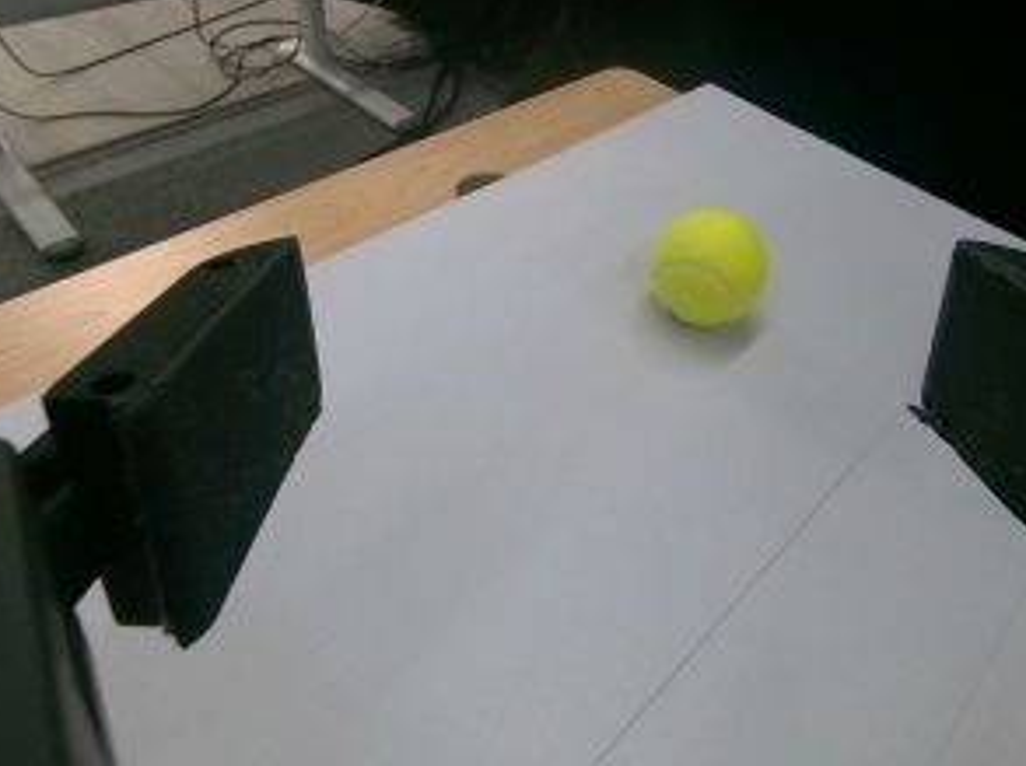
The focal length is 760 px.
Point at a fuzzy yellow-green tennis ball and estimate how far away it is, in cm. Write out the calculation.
Position in the image: (712, 260)
Edge pixels: (649, 265), (765, 265)
Span in pixels = 765 - 649 = 116 px
Actual span ≈ 6.3 cm
Distance = focal length · actual span / span in pixels = 760 · 6.3 / 116 = 41.3 cm
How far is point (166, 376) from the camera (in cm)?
7.2
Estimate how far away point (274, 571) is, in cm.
30.9
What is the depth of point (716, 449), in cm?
38.5
